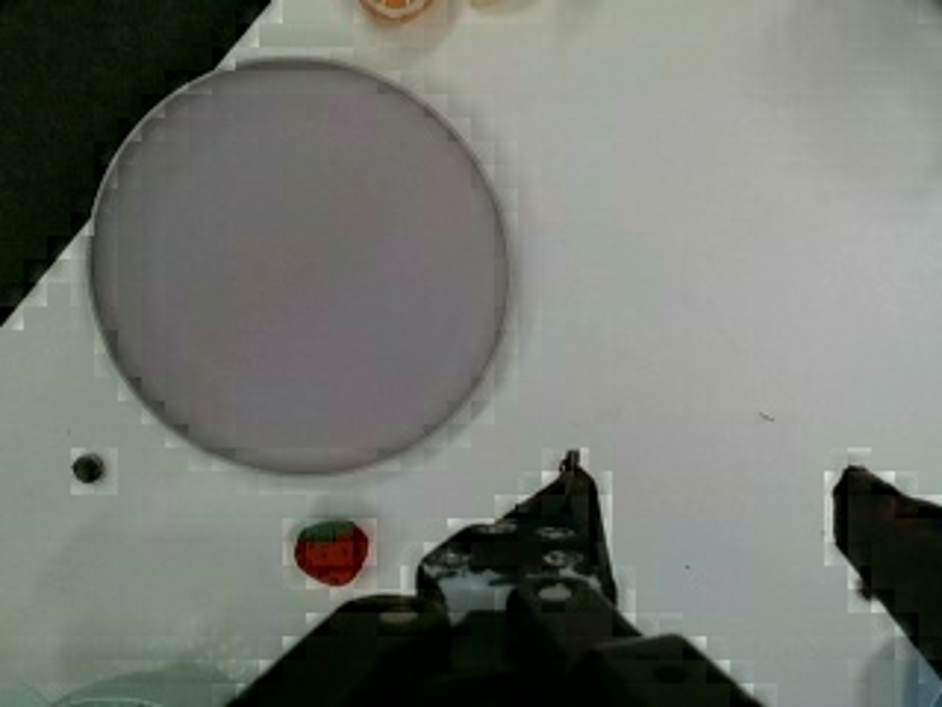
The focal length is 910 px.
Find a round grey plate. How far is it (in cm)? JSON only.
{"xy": [301, 266], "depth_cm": 49.1}
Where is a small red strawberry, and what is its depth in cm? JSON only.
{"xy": [334, 549], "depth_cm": 50.3}
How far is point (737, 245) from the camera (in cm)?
51.8
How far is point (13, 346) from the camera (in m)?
0.491
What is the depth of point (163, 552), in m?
0.503
